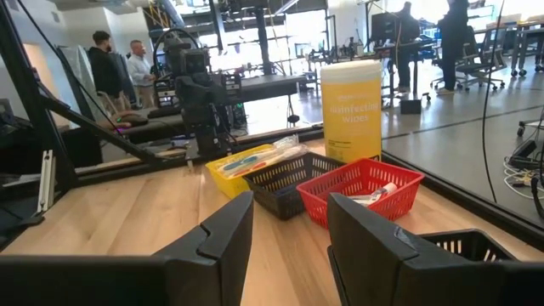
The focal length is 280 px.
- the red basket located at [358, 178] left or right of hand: right
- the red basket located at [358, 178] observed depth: 18 inches
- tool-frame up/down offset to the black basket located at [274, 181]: 7 inches down
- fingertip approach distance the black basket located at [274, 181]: 14 inches
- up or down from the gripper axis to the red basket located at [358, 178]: down
